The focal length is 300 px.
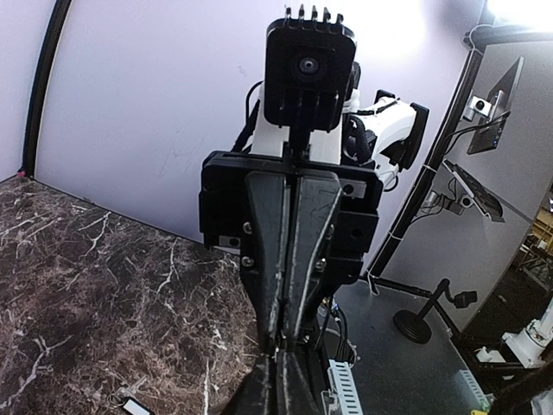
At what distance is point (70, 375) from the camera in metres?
0.262

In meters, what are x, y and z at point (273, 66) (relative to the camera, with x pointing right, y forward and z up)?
(0.002, 0.111, 0.058)

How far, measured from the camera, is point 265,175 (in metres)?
0.143

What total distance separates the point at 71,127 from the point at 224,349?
2.099ft

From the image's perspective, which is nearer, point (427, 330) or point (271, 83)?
point (271, 83)

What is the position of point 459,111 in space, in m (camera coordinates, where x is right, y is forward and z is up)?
(0.481, 0.617, 0.245)

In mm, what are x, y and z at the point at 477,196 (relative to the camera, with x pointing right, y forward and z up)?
(484, 573, 29)

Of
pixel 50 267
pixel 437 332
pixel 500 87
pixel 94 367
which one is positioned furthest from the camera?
pixel 437 332

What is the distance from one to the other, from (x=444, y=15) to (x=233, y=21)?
0.517m

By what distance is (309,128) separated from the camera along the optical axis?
132 millimetres

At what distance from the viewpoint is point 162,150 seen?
2.150 feet

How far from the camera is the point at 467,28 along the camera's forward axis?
0.545 m

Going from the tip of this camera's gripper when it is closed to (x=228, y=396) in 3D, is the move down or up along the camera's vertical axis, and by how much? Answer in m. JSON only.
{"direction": "down", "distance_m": 0.194}

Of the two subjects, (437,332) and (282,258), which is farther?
(437,332)

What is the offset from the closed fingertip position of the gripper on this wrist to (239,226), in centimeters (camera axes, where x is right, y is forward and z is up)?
(-1.9, 7.5, 4.4)

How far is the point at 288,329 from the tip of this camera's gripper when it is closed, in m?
0.014

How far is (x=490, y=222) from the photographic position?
3.211 ft

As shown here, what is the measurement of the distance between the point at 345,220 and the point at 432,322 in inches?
29.18

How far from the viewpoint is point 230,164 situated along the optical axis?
15.2 centimetres

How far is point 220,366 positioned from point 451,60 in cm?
82.1

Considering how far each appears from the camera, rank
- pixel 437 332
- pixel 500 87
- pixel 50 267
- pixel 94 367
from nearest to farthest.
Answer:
pixel 94 367
pixel 50 267
pixel 500 87
pixel 437 332

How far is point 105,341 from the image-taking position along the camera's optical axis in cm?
33.2

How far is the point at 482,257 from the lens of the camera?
1030 mm

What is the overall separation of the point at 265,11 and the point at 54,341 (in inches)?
27.77

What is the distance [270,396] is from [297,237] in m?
0.064

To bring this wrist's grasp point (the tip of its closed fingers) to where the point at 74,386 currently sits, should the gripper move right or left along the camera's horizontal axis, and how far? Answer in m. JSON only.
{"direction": "left", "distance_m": 0.231}

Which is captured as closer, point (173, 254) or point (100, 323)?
point (100, 323)
